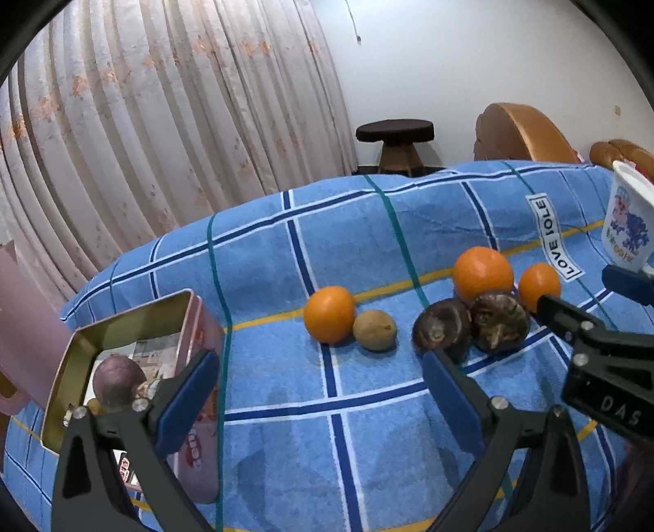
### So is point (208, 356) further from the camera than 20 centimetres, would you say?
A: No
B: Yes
A: No

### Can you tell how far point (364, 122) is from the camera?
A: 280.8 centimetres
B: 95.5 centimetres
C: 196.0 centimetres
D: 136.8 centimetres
C: 196.0 centimetres

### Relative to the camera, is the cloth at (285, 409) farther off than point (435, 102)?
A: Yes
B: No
B: No

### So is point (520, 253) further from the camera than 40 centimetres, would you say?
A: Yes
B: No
B: No

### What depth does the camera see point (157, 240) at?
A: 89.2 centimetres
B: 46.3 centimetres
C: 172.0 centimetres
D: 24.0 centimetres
D: 24.0 centimetres

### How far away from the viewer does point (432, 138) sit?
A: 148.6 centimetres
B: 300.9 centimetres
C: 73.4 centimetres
A: 148.6 centimetres

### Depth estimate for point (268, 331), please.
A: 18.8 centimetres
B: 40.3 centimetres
A: 18.8 centimetres

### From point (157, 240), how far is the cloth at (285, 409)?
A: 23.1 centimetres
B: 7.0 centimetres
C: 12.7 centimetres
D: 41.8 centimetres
A: 23.1 centimetres

